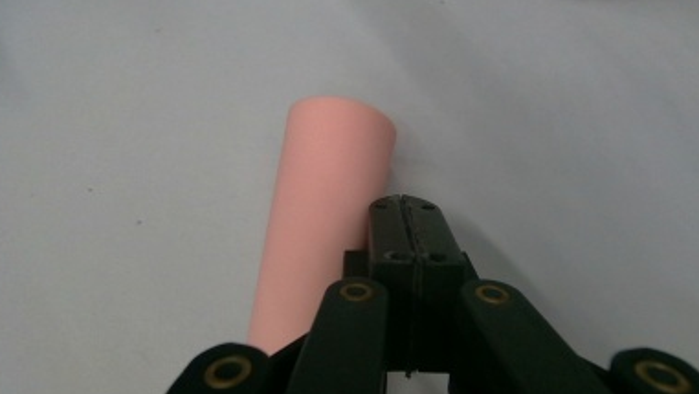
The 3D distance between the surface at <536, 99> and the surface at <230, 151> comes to 9.9 centimeters.
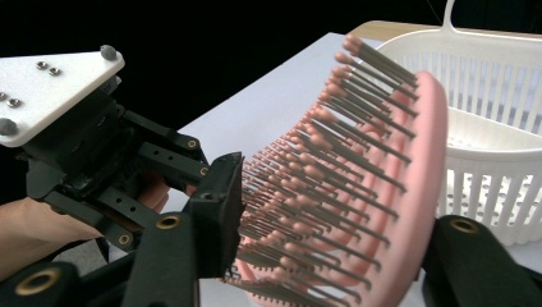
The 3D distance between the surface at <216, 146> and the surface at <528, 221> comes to 34.3 centimeters.
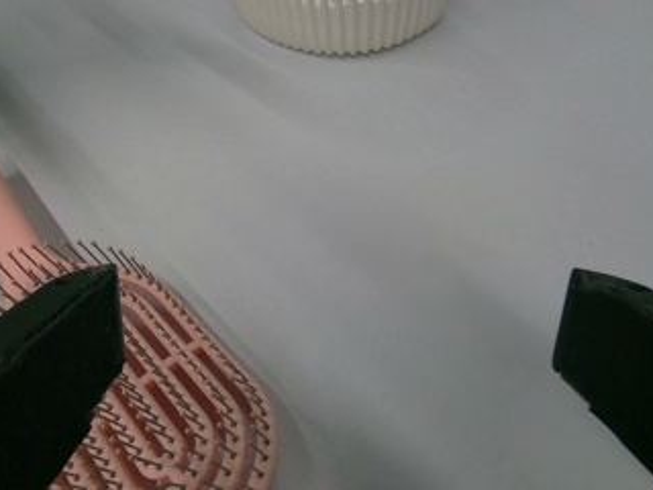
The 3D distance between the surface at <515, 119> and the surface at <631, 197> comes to 6.3 centimeters.
